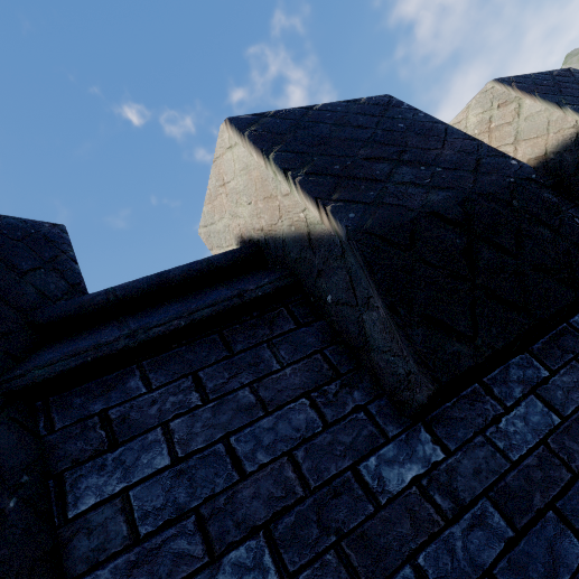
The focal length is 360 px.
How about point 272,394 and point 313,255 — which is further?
point 313,255

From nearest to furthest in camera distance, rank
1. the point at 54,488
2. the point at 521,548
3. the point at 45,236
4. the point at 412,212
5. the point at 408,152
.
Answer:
the point at 54,488
the point at 521,548
the point at 412,212
the point at 408,152
the point at 45,236

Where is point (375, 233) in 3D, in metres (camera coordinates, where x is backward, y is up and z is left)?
(-1.48, 0.23, -0.35)

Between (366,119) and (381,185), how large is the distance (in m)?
0.78

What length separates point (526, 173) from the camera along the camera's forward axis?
6.55 feet

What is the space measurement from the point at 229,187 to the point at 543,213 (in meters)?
1.73

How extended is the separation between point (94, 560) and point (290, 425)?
29.2 inches

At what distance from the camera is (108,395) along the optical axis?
1.38 m

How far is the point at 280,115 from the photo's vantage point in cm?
213

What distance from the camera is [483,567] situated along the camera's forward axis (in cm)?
119

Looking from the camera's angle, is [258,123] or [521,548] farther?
[258,123]

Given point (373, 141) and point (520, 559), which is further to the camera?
point (373, 141)

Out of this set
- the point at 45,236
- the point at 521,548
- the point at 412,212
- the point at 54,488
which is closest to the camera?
the point at 54,488

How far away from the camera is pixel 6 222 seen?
1.98 metres

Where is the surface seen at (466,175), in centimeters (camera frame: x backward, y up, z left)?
(-187, 59, -90)

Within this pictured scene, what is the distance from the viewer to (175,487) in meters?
1.21

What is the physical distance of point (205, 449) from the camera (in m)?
1.30

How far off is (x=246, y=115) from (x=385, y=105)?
3.25 feet

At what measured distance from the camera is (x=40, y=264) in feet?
6.33

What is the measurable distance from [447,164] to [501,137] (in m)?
1.81

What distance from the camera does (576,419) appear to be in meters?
1.60

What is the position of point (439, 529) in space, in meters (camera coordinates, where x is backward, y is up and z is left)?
(-1.25, -0.80, -0.50)

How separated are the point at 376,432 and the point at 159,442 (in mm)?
830
